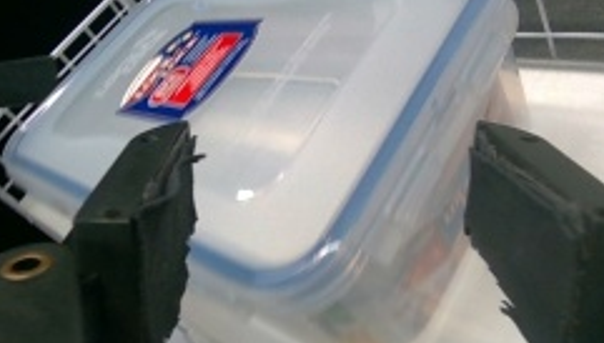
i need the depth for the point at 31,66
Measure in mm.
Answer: The camera is 273 millimeters from the point at 31,66.
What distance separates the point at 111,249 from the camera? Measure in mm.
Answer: 69 millimeters from the camera.
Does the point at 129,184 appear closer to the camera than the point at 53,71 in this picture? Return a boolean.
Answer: True
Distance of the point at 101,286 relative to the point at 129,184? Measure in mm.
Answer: About 15 millimeters apart.
